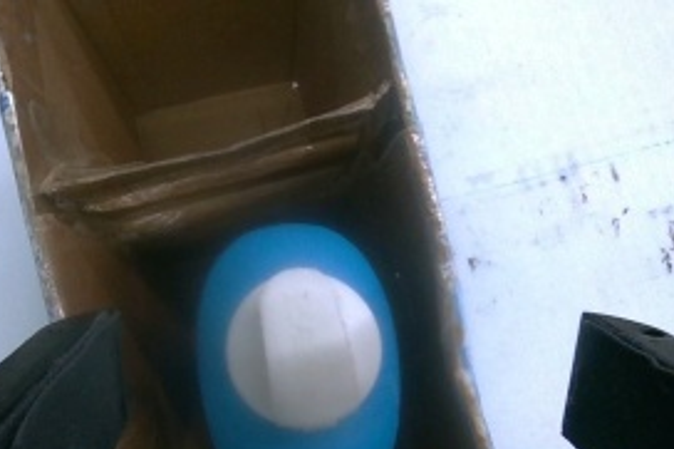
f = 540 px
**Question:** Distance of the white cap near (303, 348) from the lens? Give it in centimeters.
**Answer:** 10.6 cm

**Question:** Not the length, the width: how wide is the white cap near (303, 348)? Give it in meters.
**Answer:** 0.032 m

